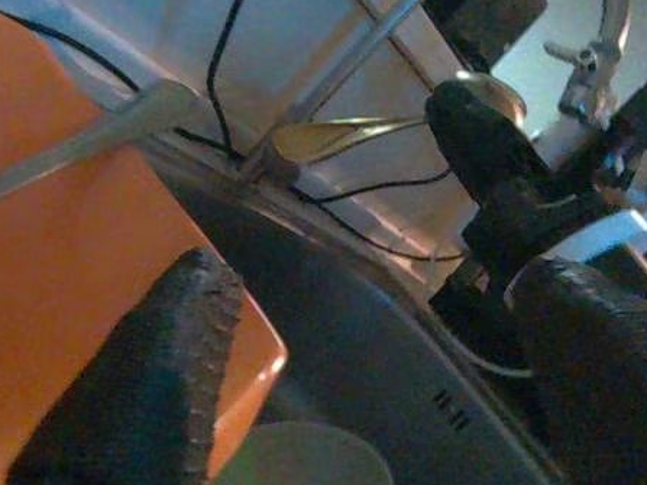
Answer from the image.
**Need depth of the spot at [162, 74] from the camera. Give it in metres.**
0.481 metres or so.

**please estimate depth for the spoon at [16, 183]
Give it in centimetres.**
Maybe 18.1 centimetres.

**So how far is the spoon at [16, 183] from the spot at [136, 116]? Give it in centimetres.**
I'd say 5.7 centimetres.

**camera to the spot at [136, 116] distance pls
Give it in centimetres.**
22.4 centimetres.

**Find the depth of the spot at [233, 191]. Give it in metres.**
Around 0.492 metres.

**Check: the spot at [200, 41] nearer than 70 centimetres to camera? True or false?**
True

